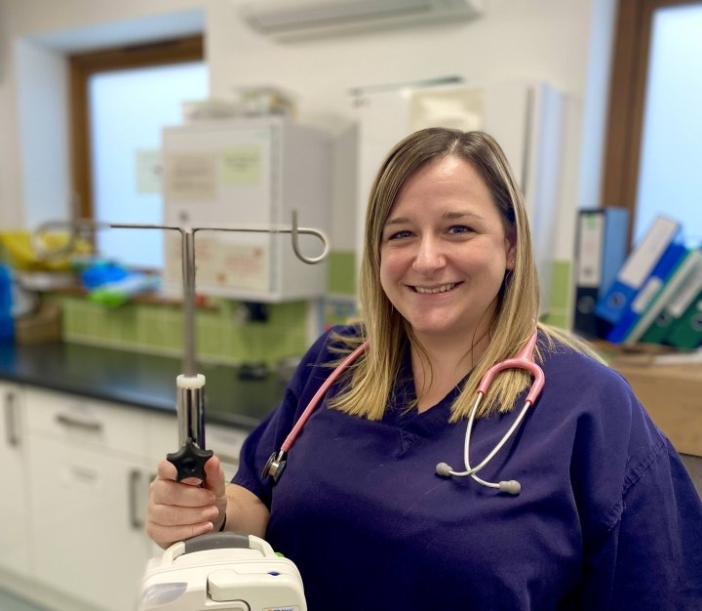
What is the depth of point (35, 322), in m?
2.920
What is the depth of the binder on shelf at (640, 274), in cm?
176.4
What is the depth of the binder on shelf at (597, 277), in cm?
186.5
